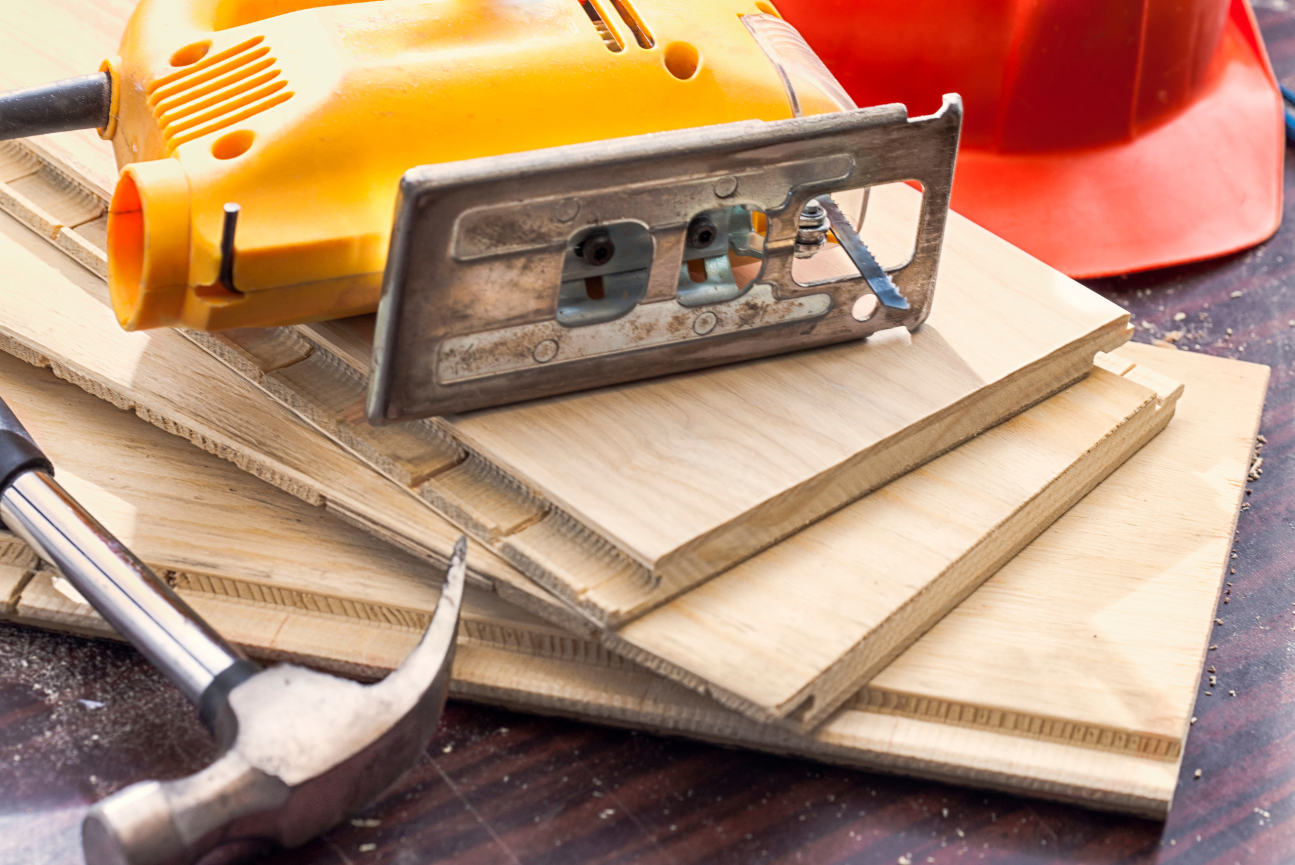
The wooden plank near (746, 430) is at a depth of 51.5 cm.
